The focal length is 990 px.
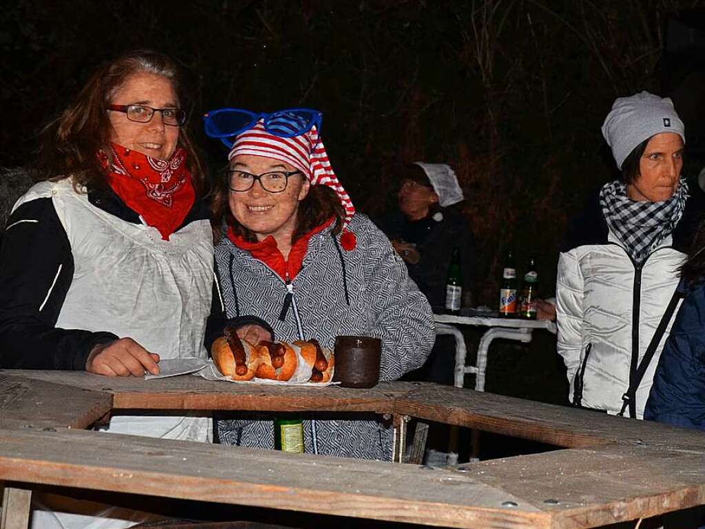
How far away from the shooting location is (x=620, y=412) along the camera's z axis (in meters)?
3.50

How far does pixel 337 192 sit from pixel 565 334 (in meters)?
1.23

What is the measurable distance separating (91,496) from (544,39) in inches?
289

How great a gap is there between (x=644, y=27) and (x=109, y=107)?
6.98 meters

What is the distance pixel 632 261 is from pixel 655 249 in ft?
0.29

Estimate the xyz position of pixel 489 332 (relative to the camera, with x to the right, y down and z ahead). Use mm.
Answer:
(848, 422, 6145)

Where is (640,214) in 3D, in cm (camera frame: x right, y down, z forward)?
(104, -18, 358)

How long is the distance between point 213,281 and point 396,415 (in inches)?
27.4

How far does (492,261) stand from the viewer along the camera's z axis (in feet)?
29.1

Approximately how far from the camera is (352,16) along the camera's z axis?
932 cm

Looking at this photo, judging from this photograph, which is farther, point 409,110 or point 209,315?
point 409,110

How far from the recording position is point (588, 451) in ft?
6.81

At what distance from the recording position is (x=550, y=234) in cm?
873

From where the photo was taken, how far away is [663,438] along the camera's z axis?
7.62 ft

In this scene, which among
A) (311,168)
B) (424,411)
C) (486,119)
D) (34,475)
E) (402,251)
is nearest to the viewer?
(34,475)

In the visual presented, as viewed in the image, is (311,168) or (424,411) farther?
(311,168)

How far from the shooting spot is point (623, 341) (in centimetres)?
355

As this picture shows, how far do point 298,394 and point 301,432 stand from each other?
257 millimetres

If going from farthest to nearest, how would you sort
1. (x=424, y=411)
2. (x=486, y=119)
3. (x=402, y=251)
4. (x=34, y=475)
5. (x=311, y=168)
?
(x=486, y=119) > (x=402, y=251) > (x=311, y=168) > (x=424, y=411) > (x=34, y=475)

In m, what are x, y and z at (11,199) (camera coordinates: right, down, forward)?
(-1.36, -0.26, 3.96)

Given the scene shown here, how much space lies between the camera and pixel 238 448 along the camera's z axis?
1.86 meters

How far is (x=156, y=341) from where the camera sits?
279cm

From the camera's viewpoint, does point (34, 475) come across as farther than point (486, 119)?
No
